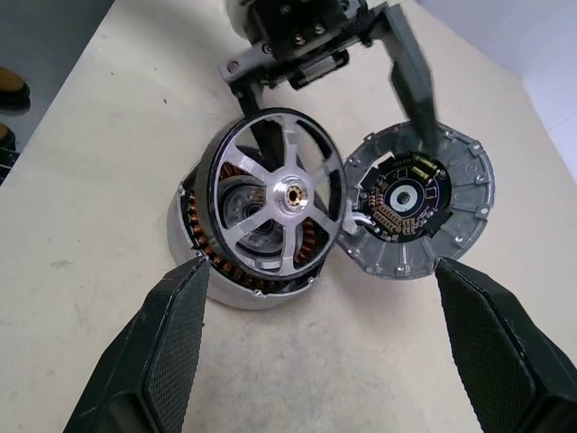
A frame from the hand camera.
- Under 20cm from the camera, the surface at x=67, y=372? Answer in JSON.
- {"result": true}
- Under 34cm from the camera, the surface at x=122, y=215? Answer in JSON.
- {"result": true}
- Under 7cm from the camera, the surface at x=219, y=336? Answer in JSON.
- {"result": false}
